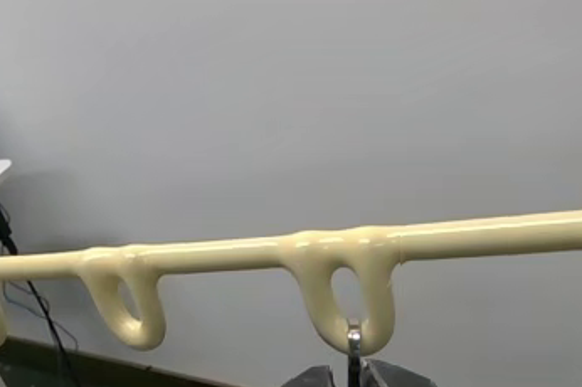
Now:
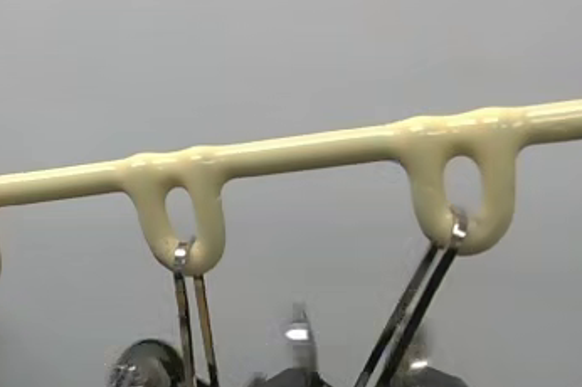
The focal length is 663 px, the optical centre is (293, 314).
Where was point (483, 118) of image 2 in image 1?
moved
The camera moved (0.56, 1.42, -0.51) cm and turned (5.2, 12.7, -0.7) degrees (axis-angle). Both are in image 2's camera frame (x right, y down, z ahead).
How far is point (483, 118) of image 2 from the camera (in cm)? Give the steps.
Same point in image 1: it moved, so can't triangulate
Depth by eye ≈ 9.9 cm
